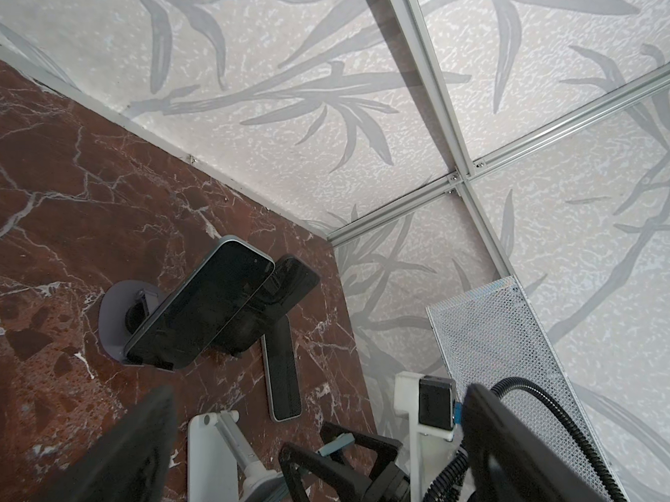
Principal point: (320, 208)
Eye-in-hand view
pos of the phone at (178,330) relative to cam, x right, y up, z forward, in meters

[-0.134, -0.106, 0.322]

